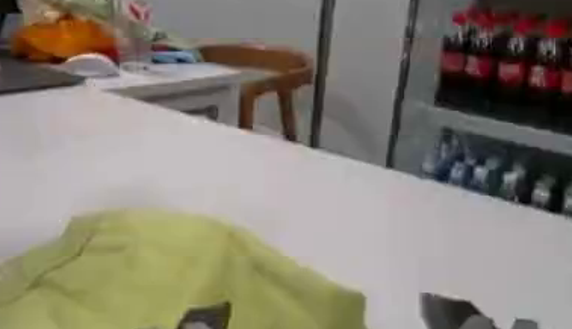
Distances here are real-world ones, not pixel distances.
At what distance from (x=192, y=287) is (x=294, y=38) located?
1971 mm

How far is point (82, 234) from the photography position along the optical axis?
1.298 ft

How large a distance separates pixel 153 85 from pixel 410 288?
2.574ft

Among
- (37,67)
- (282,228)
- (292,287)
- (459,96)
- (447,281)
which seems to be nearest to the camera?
(292,287)

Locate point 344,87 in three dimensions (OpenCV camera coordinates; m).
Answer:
(0.246, -0.317, 2.107)

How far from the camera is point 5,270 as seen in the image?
0.344 metres

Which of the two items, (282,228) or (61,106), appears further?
(61,106)

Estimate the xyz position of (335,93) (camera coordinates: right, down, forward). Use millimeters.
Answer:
(211, -296, 2138)

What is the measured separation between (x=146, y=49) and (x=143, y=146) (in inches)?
21.64

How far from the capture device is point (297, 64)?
1.872 m

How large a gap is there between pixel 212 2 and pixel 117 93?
1.607 m

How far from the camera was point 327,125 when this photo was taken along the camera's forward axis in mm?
2198

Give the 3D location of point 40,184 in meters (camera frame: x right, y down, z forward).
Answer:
(-0.236, 0.020, 0.497)

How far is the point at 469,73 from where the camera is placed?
1.231m

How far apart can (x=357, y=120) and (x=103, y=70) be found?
125.3cm

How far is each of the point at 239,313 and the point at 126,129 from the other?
1.450 ft

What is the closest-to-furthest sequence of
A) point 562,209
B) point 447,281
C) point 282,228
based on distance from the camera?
point 447,281 < point 282,228 < point 562,209

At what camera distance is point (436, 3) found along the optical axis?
5.684 feet

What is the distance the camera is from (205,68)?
1.230 metres

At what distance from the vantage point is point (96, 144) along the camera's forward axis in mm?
626

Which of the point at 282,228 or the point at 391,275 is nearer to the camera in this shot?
the point at 391,275

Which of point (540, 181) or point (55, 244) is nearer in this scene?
point (55, 244)

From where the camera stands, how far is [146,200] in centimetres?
47.5
